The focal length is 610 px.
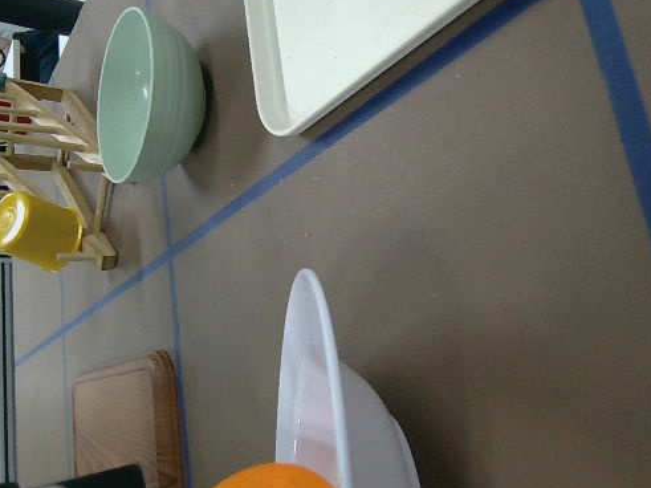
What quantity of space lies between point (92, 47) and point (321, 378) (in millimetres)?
623

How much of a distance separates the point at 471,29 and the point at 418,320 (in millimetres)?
128

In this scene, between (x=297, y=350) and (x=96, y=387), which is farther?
(x=96, y=387)

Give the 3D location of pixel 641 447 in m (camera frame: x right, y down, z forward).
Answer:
(0.100, 0.065, 0.200)

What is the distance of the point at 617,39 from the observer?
210mm

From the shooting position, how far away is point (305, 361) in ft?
0.960

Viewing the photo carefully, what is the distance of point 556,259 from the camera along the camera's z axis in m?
0.226

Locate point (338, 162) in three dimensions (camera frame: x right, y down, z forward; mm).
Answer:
(7, -44, 333)

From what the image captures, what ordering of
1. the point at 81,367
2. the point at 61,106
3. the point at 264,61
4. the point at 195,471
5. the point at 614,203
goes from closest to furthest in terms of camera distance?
the point at 614,203, the point at 264,61, the point at 195,471, the point at 81,367, the point at 61,106

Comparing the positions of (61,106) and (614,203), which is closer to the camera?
(614,203)

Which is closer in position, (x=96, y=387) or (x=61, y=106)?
(x=96, y=387)

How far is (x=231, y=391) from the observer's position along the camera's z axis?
0.428 metres

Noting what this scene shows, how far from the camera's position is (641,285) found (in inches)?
7.94

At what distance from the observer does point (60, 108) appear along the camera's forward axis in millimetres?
831

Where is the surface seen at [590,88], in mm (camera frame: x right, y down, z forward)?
(92, -54, 218)

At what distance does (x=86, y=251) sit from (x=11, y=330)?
1127mm

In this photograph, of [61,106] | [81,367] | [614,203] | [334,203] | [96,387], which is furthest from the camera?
[61,106]

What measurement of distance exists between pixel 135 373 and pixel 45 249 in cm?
17.7

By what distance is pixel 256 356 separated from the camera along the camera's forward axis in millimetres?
402

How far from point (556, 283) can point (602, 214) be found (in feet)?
0.097

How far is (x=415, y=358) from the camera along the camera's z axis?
28.1cm

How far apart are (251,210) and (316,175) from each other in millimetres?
77

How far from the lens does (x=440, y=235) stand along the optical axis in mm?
272
